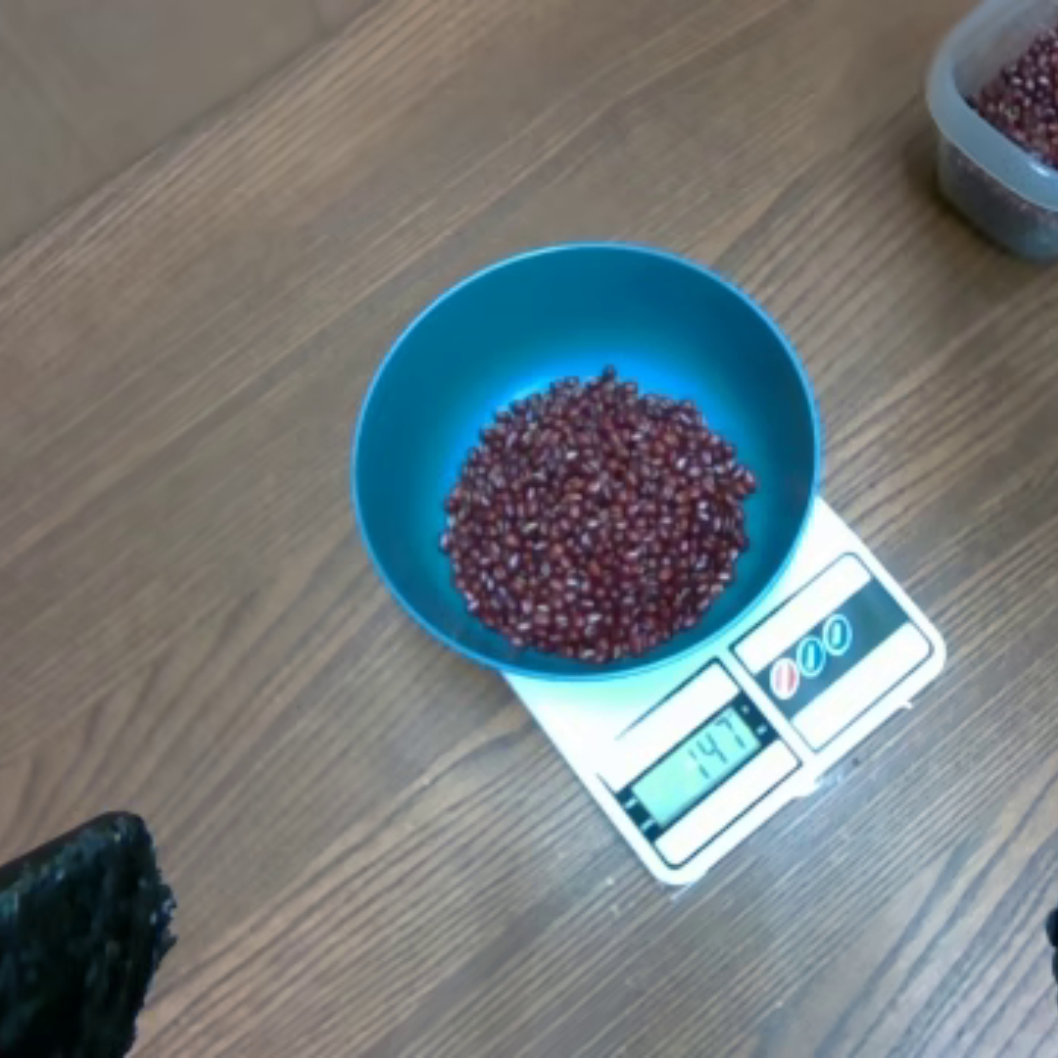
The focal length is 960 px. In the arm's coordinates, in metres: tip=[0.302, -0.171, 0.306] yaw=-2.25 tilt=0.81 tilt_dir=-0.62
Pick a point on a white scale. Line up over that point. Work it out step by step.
White scale: at (700, 739)
Spot straight below the gripper: (670, 880)
Error right in the image ≈ 0.013 m
Error up in the image ≈ 0.054 m
Image right, in the arm's axes = (cos(yaw), sin(yaw)) = (cos(-2.25), sin(-2.25)) = (-0.628, -0.778)
Image up, in the arm's axes = (-sin(yaw), cos(yaw)) = (0.778, -0.628)
Move = error right × image right + error up × image up = 0.013 × (-0.628, -0.778) + 0.054 × (0.778, -0.628) = (0.034, -0.044) m
New position = tip + move = (0.302, -0.171) + (0.034, -0.044) = (0.336, -0.215) m
Length of the move = √(0.034² + (-0.044)²) = 0.056 m
Already lined up (within 0.02 m)? 0.056 ≥ 0.02, so no
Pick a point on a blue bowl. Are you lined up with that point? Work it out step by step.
Blue bowl: at (571, 310)
Spot straight below the gripper: (670, 880)
Error right in the image ≈ -0.038 m
Error up in the image ≈ 0.219 m
Image right, in the arm's axes = (cos(yaw), sin(yaw)) = (cos(-2.25), sin(-2.25)) = (-0.628, -0.778)
Image up, in the arm's axes = (-sin(yaw), cos(yaw)) = (0.778, -0.628)
Move = error right × image right + error up × image up = -0.038 × (-0.628, -0.778) + 0.219 × (0.778, -0.628) = (0.194, -0.108) m
New position = tip + move = (0.302, -0.171) + (0.194, -0.108) = (0.496, -0.279) m
Length of the move = √(0.194² + (-0.108)²) = 0.222 m
Lined up (within 0.02 m)? 0.222 ≥ 0.02, so no
